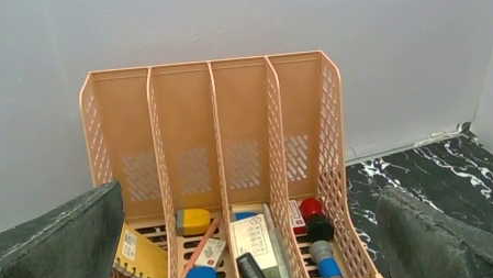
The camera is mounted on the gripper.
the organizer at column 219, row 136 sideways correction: 4.3cm left.
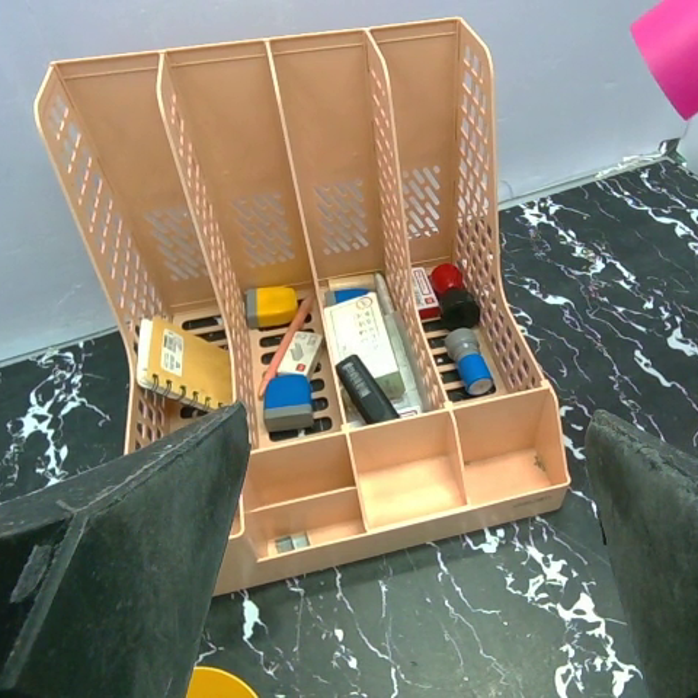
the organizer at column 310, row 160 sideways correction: 10.5cm left.
